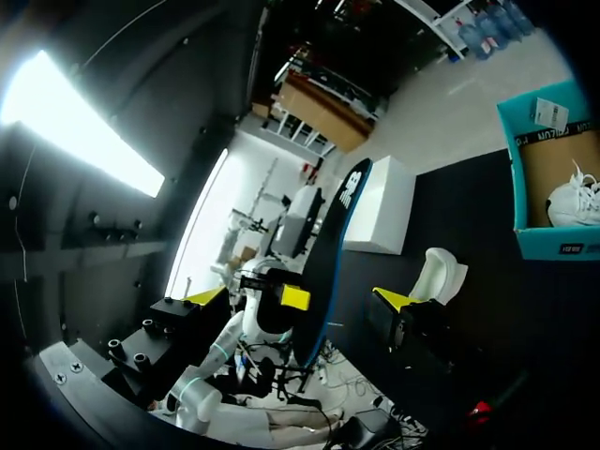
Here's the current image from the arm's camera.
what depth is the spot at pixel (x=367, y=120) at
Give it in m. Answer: 3.173 m
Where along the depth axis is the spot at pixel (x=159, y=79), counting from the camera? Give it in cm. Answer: 173.5 cm
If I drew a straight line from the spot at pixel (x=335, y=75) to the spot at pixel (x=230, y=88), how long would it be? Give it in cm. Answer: 239.6 cm
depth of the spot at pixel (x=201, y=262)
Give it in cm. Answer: 451.5 cm
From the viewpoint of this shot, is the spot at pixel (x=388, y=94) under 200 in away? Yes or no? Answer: Yes
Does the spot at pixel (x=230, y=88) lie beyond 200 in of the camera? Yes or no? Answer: No
